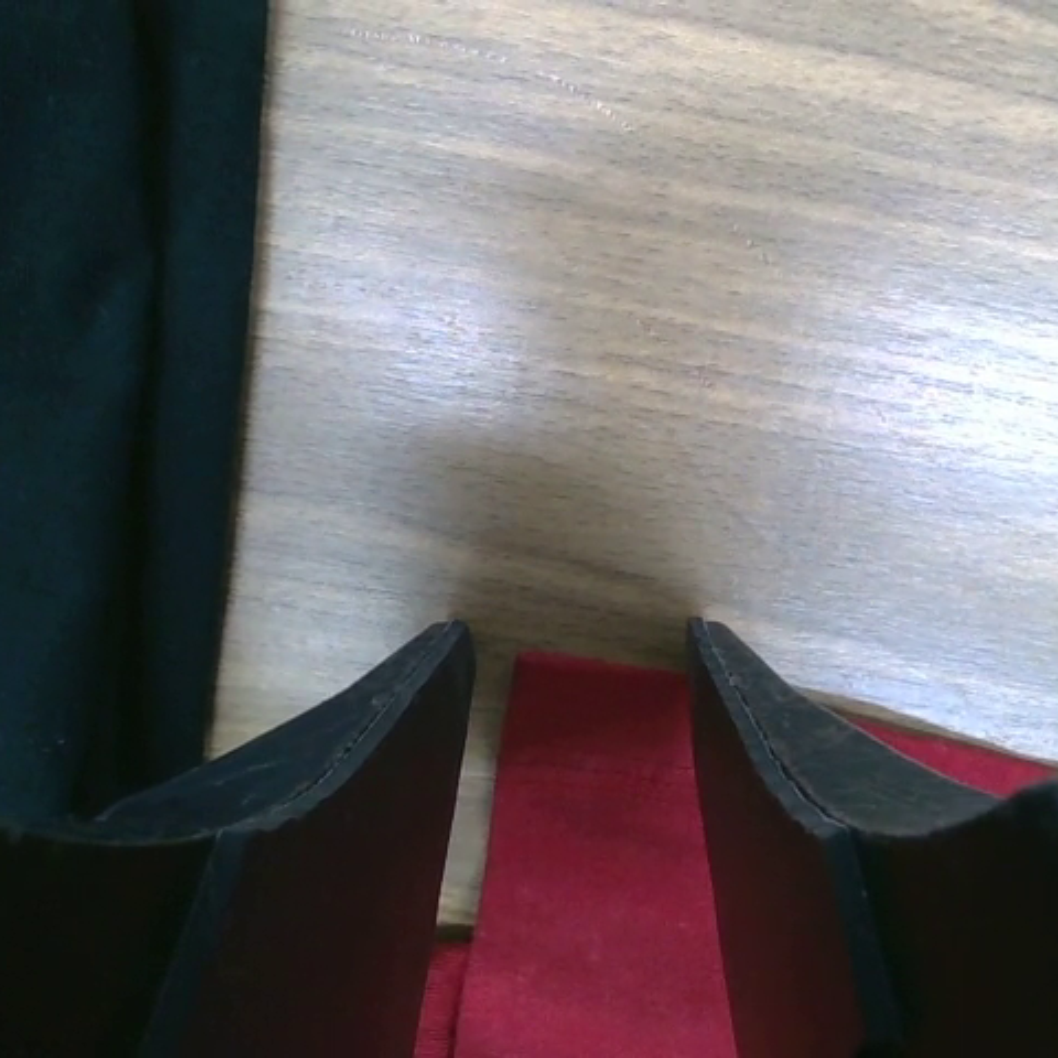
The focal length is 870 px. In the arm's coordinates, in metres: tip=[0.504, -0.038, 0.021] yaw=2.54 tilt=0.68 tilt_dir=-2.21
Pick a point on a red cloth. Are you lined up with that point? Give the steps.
Red cloth: at (589, 959)
Where the gripper would land, going straight down: (578, 630)
Error right in the image ≈ 0.001 m
Error up in the image ≈ -0.065 m
Image right, in the arm's axes = (cos(yaw), sin(yaw)) = (cos(2.54), sin(2.54)) = (-0.824, 0.566)
Image up, in the arm's axes = (-sin(yaw), cos(yaw)) = (-0.566, -0.824)
Move = error right * image right + error up * image up = 0.001 * (-0.824, 0.566) + (-0.065) * (-0.566, -0.824) = (0.036, 0.054) m
Target = tip + move = (0.504, -0.038) + (0.036, 0.054) = (0.540, 0.016) m
Length of the move = sqrt(0.036^2 + 0.054^2) = 0.065 m
Lined up (within 0.02 m)? 0.065 >= 0.02, so no
